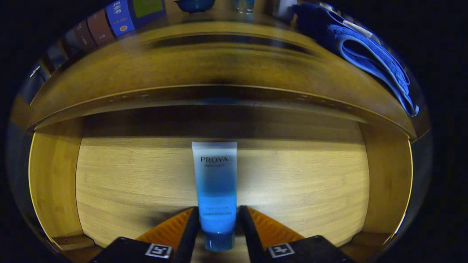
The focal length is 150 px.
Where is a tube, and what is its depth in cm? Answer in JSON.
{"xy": [214, 187], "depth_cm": 11.5}
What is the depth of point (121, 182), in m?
0.137
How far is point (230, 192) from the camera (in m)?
0.116
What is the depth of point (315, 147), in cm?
14.2
